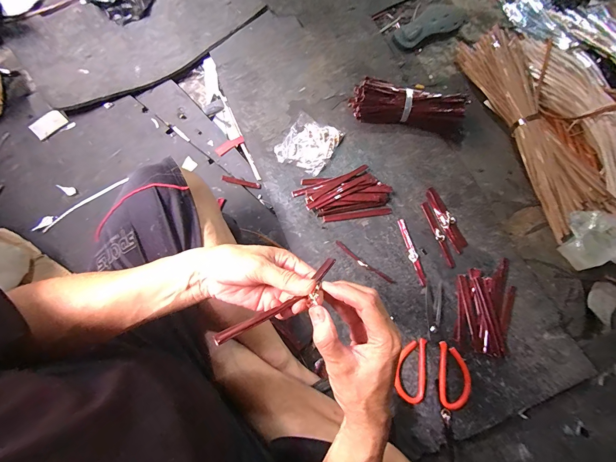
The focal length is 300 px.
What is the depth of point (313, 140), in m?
0.684
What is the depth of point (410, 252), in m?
0.629
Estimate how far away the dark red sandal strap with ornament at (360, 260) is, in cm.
62.1
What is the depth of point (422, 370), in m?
0.566
